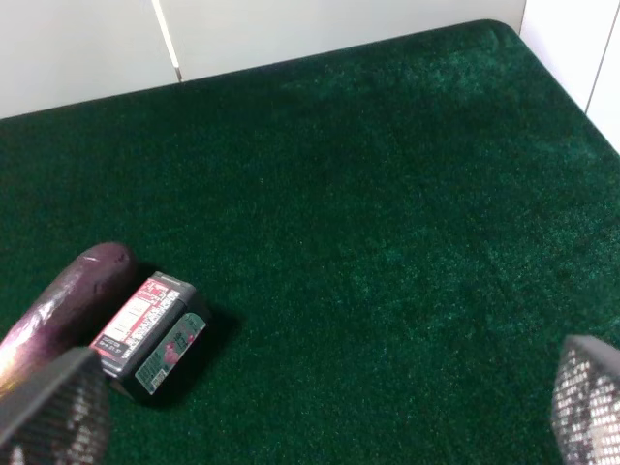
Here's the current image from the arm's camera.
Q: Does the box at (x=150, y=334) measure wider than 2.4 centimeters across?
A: Yes.
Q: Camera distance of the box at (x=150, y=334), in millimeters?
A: 396
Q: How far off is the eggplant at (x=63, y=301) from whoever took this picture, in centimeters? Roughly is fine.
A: 43
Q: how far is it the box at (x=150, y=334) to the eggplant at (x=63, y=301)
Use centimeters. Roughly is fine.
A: 8
